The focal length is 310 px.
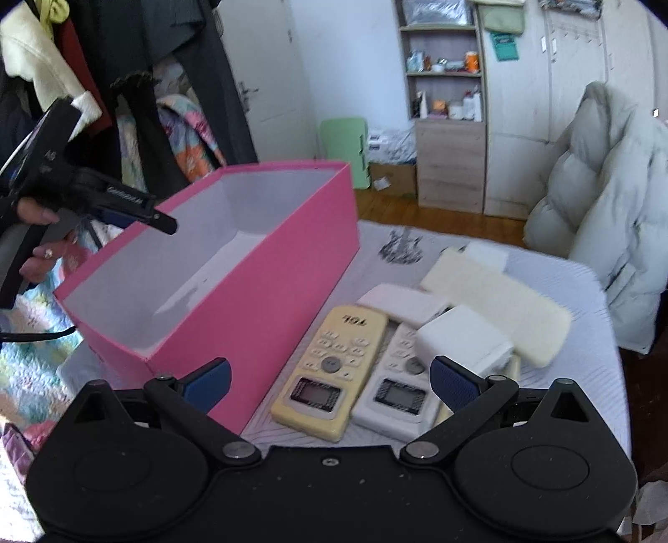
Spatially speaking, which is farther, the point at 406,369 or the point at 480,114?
the point at 480,114

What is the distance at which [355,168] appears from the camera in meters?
2.357

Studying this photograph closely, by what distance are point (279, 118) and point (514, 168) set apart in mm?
1577

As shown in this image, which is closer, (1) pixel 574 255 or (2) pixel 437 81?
(1) pixel 574 255

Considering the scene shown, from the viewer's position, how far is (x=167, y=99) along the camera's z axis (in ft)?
2.789

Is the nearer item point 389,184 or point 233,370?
point 233,370

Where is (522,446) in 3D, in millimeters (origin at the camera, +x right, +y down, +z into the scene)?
(41, 33, 51)

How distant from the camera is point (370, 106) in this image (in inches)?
78.08

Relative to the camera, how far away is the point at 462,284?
259 mm

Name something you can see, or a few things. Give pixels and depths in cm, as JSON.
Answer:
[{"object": "long cream block", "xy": [496, 301], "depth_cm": 23.1}, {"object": "pink box", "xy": [267, 292], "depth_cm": 22.2}, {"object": "flat white slab", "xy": [403, 302], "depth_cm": 27.6}, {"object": "small counter", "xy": [555, 272], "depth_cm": 29.7}]

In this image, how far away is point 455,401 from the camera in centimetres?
10.6

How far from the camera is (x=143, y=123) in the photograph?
31.56 inches

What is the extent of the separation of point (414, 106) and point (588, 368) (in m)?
1.974

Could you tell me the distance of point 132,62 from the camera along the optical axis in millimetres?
601

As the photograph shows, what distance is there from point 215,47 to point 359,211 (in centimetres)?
152.0

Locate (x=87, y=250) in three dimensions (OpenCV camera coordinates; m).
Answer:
(-0.733, -0.124, 0.728)

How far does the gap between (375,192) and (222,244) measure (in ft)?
6.752

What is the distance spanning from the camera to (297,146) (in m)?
2.145
